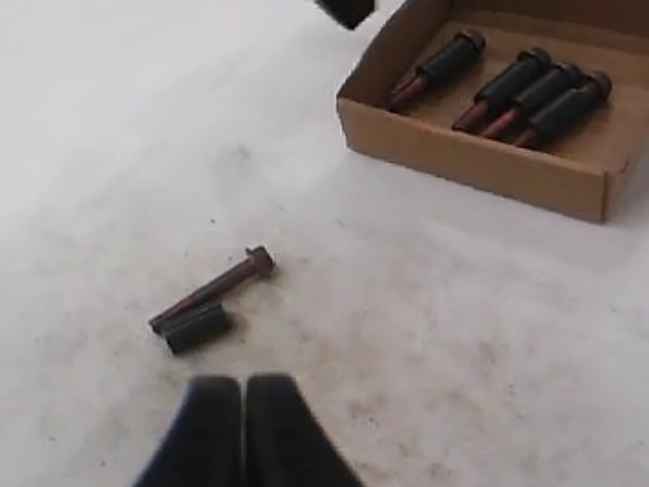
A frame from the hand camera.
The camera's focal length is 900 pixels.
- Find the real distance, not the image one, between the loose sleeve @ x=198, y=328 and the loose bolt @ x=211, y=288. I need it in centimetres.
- 3.0 centimetres
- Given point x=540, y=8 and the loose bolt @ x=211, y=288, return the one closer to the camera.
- the loose bolt @ x=211, y=288
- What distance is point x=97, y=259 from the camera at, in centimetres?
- 51.7 centimetres
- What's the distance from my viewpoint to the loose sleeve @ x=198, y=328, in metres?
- 0.458 metres
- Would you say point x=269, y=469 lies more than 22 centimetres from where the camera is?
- no
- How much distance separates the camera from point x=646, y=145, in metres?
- 0.484 metres
